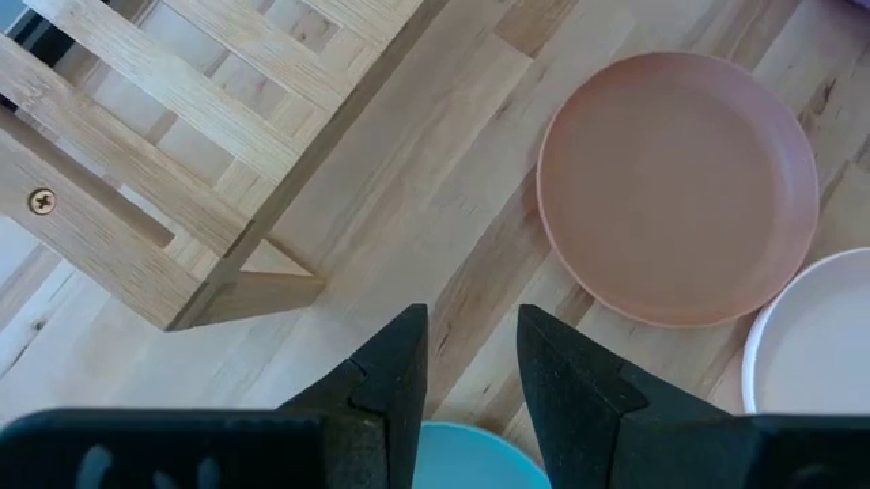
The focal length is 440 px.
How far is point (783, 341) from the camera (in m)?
0.300
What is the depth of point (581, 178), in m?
0.310
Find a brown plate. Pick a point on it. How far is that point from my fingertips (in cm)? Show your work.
Where the fingertips would meet: at (478, 325), depth ≈ 11.0 cm
Brown plate: at (677, 188), depth ≈ 31.0 cm
Ahead = object depth - fingertip depth = 31.0 - 11.0 = 20.0 cm
Right of the fingertips ≈ 16.0 cm
Down from the fingertips ≈ -6.2 cm
Distance = √(ahead² + right² + down²) = √(20.0² + 16.0² + (-6.2)²) = 26.4 cm
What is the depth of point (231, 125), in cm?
13.7
